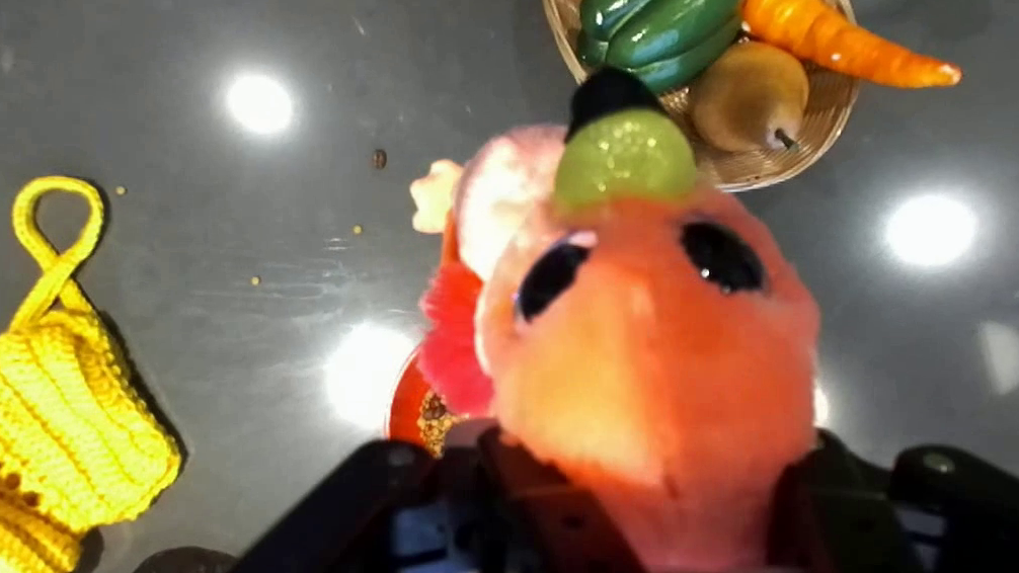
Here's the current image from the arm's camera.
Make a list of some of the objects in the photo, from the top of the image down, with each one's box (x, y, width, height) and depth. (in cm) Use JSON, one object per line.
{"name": "brown pear", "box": [690, 42, 118, 110], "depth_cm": 41.6}
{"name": "red bowl", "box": [385, 345, 45, 99], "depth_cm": 48.5}

